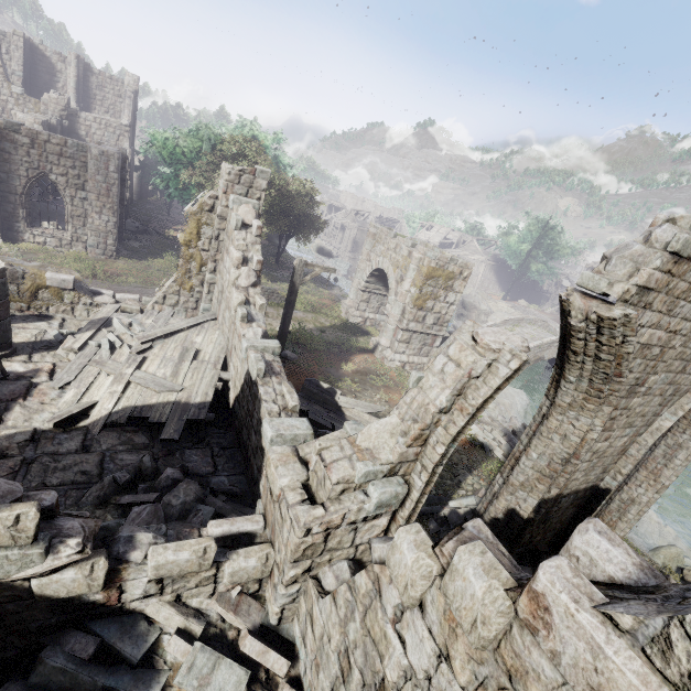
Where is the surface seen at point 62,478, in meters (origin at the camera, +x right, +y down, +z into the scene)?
(-4.96, 2.33, 6.20)

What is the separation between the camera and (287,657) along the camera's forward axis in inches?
173

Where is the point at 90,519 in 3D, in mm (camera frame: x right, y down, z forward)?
(-2701, 1848, 3755)

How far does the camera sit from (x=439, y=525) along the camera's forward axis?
880 centimetres

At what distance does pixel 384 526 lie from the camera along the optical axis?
4.66 meters

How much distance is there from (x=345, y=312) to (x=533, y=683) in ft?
71.1

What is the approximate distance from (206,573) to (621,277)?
6.53 metres

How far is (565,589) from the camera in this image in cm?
171

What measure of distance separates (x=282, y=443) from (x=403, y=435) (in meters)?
2.49

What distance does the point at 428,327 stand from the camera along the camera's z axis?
18.0m

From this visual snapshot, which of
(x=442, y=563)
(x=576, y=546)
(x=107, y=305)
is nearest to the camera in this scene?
(x=576, y=546)

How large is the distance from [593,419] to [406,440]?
3631 millimetres

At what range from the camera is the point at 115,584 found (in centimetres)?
379

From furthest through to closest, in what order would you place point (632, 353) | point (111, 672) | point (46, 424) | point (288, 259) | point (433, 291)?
point (288, 259) > point (433, 291) > point (46, 424) > point (632, 353) > point (111, 672)

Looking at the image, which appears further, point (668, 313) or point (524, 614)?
point (668, 313)

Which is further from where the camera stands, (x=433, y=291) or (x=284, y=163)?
(x=284, y=163)

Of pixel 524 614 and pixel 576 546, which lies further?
pixel 576 546

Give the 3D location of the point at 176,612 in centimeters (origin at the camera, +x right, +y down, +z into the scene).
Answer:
(-198, 313, 414)

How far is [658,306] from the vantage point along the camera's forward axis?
16.8ft

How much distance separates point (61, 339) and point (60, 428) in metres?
3.43

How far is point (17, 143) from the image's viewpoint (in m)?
17.2

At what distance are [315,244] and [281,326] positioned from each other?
50.8 metres

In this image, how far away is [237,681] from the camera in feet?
12.9
